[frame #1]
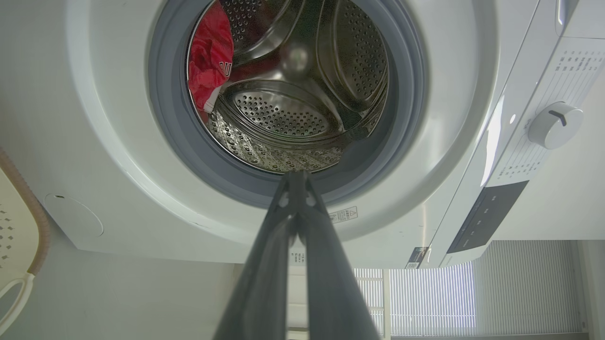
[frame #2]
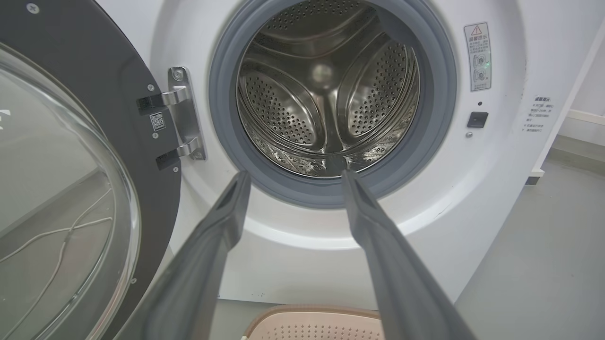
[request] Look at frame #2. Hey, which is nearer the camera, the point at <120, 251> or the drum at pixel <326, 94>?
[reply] the point at <120, 251>
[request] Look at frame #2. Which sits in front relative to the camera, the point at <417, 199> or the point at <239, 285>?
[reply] the point at <417, 199>
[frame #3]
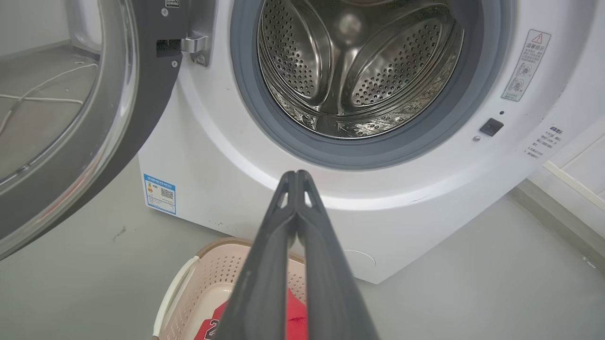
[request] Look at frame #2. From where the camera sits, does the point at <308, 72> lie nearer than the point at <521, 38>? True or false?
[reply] false
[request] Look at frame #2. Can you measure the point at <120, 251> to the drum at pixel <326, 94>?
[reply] approx. 59.9 cm
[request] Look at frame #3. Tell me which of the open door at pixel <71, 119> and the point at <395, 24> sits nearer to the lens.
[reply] the open door at pixel <71, 119>
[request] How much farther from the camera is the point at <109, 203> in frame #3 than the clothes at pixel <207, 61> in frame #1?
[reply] 17.2 cm
